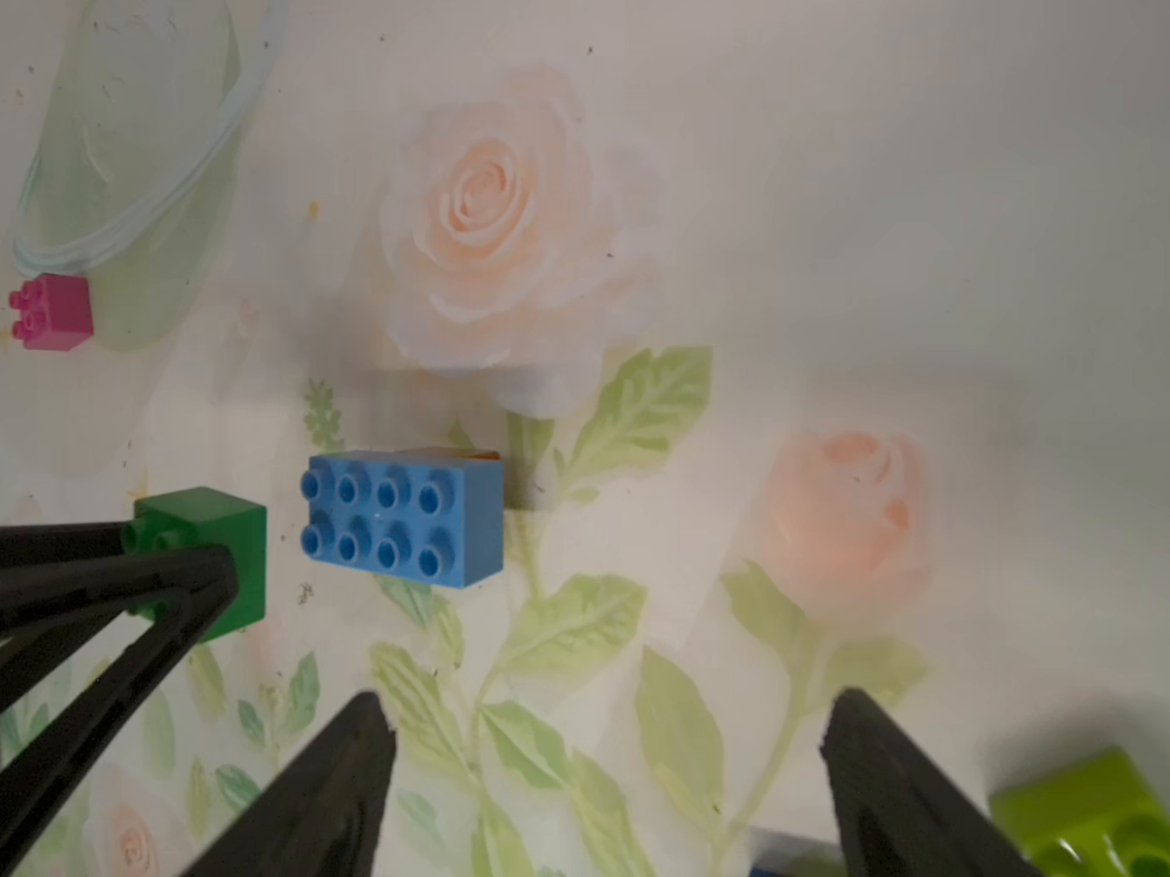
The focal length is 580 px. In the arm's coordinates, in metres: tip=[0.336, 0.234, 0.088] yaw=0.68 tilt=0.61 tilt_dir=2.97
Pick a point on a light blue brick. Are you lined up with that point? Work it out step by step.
Light blue brick: pixel (404, 512)
Going straight down, the gripper lands at: (729, 560)
Offset right in the image ≈ -0.087 m
Offset up in the image ≈ 0.011 m
Image right, in the arm's axes = (cos(yaw), sin(yaw)) = (cos(0.68), sin(0.68)) = (0.778, 0.629)
Image up, in the arm's axes = (-sin(yaw), cos(yaw)) = (-0.629, 0.778)
Move = offset right × image right + offset up × image up = -0.087 × (0.778, 0.629) + 0.011 × (-0.629, 0.778) = (-0.075, -0.046) m
Target = tip + move = (0.336, 0.234) + (-0.075, -0.046) = (0.261, 0.188) m
Distance to move = √((-0.075)² + (-0.046)²) = 0.088 m
Lined up (within 0.02 m)? 0.088 ≥ 0.02, so no
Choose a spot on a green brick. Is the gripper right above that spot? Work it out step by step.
Green brick: pixel (242, 516)
Going straight down, the gripper lands at: (729, 560)
Offset right in the image ≈ -0.126 m
Offset up in the image ≈ 0.012 m
Image right, in the arm's axes = (cos(yaw), sin(yaw)) = (cos(0.68), sin(0.68)) = (0.778, 0.629)
Image up, in the arm's axes = (-sin(yaw), cos(yaw)) = (-0.629, 0.778)
Move = offset right × image right + offset up × image up = -0.126 × (0.778, 0.629) + 0.012 × (-0.629, 0.778) = (-0.106, -0.070) m
Target = tip + move = (0.336, 0.234) + (-0.106, -0.070) = (0.230, 0.164) m
Distance to move = √((-0.106)² + (-0.070)²) = 0.127 m
Lined up (within 0.02 m)? 0.127 ≥ 0.02, so no
